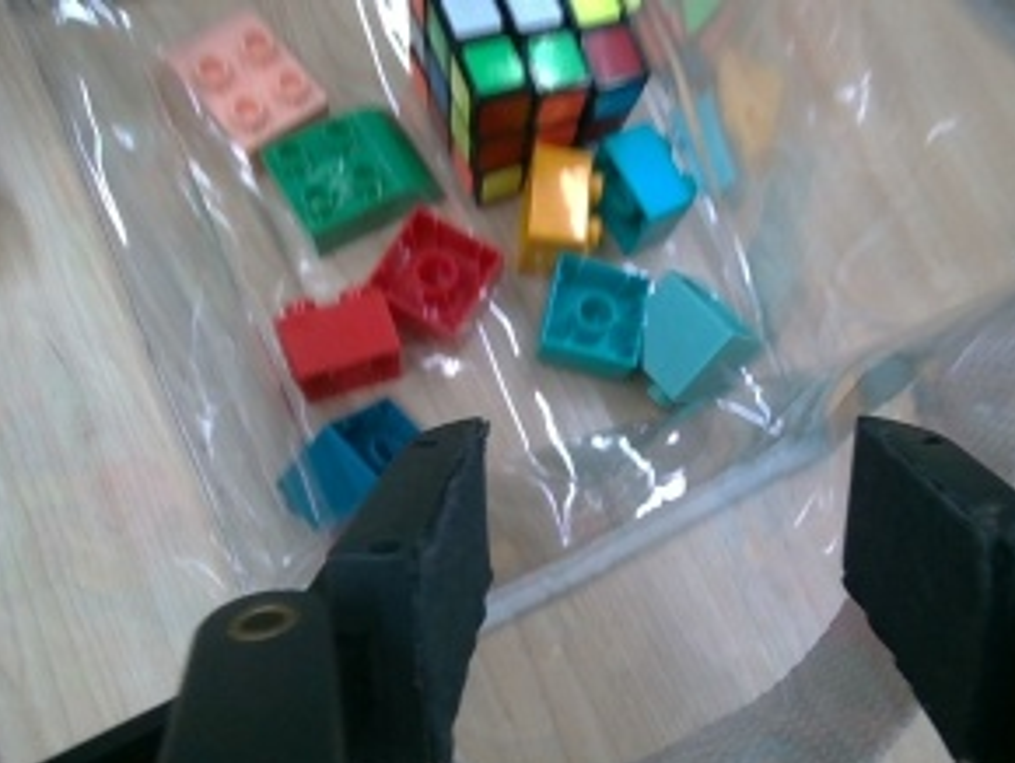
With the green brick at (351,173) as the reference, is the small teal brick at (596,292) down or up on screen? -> down
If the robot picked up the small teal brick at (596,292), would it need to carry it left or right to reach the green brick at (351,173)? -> left
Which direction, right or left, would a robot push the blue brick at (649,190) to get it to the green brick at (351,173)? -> left
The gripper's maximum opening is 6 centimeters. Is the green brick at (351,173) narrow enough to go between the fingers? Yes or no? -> Yes
